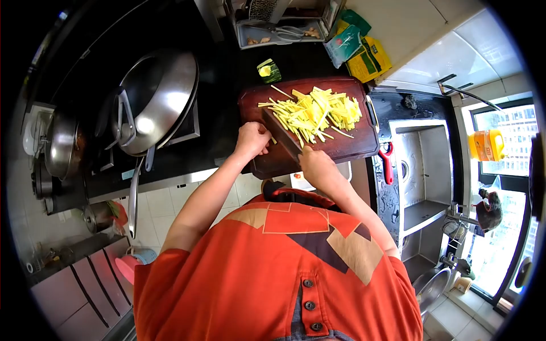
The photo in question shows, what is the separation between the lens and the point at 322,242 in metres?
0.233

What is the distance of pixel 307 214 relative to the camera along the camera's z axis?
0.865ft

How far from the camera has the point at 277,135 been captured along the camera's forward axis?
1.531ft

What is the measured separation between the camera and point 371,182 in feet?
1.698

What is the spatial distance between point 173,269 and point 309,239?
0.648 feet

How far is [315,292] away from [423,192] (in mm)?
936

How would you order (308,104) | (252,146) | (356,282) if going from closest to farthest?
1. (356,282)
2. (252,146)
3. (308,104)

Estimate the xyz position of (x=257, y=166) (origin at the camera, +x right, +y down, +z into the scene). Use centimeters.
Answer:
(-4.9, -2.9, 46.8)

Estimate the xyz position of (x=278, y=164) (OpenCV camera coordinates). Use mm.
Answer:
(8, -35, 463)

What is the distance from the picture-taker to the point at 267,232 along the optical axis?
23.5 centimetres

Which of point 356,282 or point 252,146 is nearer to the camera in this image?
point 356,282

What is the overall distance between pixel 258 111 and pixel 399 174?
738 millimetres

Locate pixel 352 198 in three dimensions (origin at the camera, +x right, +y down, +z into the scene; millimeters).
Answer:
(150, 41, 317)

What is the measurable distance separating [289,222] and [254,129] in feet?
0.797

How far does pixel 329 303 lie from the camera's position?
0.530 feet

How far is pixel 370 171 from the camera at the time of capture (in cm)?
51.3

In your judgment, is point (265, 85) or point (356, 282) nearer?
point (356, 282)

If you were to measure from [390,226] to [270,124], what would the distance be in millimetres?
533

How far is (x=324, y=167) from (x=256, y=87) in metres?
0.312

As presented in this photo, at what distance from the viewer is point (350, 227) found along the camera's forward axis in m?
0.252

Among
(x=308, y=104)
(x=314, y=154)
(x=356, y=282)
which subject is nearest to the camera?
(x=356, y=282)

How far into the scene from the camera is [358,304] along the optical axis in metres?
0.154
